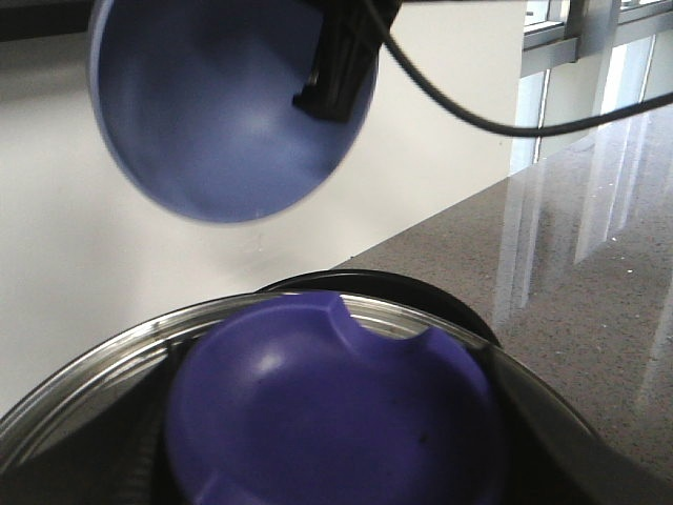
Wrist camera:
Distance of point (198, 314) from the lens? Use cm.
About 17.6 cm.

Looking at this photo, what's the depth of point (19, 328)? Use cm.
I'd estimate 41.4 cm.

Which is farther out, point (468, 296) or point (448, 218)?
point (448, 218)

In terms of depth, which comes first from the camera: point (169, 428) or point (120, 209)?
The nearer one is point (169, 428).

